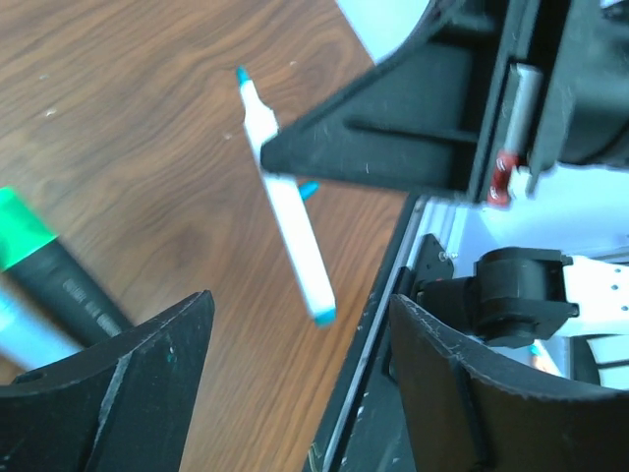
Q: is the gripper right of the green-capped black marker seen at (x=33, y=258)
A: Yep
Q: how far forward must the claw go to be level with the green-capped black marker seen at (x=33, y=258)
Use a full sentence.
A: Along the tool axis, the green-capped black marker seen at (x=33, y=258) sits beyond the tool tip by 3.6 centimeters.
